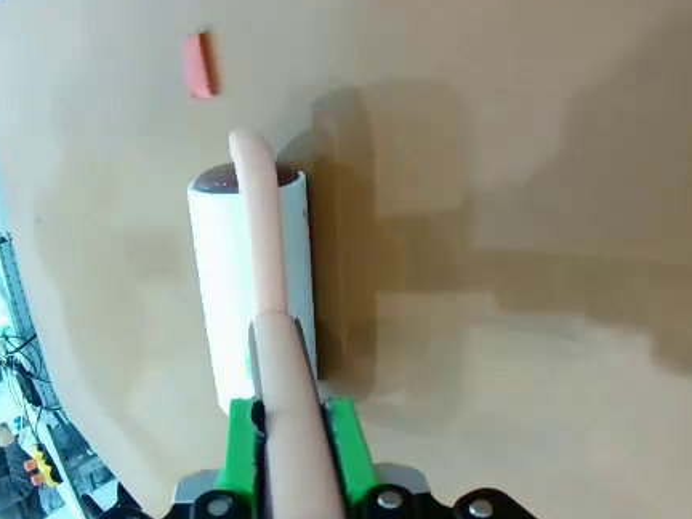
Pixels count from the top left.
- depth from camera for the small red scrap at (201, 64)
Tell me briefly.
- 26.0 cm from the camera.
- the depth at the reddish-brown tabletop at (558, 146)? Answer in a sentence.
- I'd say 15.2 cm.
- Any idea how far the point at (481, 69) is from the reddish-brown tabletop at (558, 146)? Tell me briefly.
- Looks like 3.2 cm.
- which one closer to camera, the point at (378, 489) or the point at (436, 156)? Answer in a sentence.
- The point at (378, 489) sits closer.
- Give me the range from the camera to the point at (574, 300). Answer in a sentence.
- That's 16.1 cm.
